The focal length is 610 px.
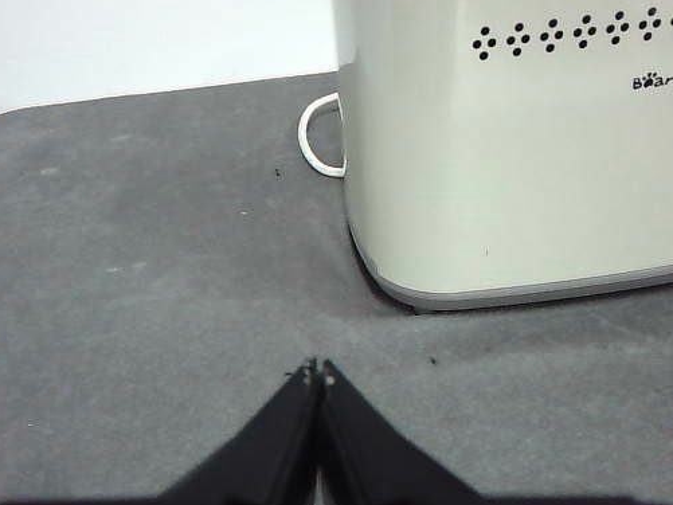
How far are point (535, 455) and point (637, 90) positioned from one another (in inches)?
6.21

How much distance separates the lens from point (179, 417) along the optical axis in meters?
0.29

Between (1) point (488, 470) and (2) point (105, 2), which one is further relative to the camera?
(2) point (105, 2)

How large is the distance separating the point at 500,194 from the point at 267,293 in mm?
151

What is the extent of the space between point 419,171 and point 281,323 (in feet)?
0.39

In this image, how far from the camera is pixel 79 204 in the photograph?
1.606ft

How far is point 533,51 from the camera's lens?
24.7cm

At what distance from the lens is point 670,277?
325 millimetres

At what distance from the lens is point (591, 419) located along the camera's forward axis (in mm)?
267

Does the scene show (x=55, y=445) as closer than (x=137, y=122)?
Yes

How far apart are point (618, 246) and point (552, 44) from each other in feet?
0.37

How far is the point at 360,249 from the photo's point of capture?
13.94 inches

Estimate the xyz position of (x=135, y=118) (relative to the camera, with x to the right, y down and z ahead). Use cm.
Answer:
(-21.8, -14.5, 65.6)

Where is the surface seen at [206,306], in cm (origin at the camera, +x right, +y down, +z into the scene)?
(-7.7, 3.2, 35.9)

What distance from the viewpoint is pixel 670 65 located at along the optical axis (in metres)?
0.26

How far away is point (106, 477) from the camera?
0.857ft

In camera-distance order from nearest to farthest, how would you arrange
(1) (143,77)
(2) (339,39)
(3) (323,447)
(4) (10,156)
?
1. (3) (323,447)
2. (2) (339,39)
3. (4) (10,156)
4. (1) (143,77)

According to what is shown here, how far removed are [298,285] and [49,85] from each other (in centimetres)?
52.9

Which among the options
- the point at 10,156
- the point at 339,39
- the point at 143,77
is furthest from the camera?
the point at 143,77

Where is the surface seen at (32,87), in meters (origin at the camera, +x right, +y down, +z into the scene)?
(-0.364, -0.198, 0.726)

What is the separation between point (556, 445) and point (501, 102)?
0.14 m

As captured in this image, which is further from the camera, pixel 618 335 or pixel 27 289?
pixel 27 289

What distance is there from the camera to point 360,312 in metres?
0.34
